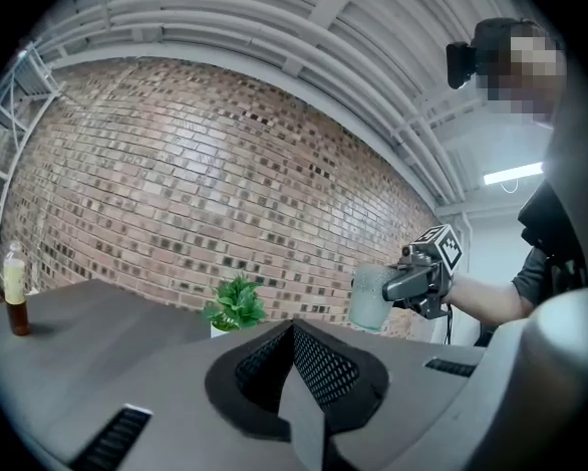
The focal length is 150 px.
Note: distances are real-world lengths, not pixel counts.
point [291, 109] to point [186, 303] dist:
144.2 centimeters
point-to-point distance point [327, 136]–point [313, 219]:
72.1 centimeters
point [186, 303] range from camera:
63.0 centimeters
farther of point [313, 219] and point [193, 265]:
point [313, 219]
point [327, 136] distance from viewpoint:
108.2 centimeters
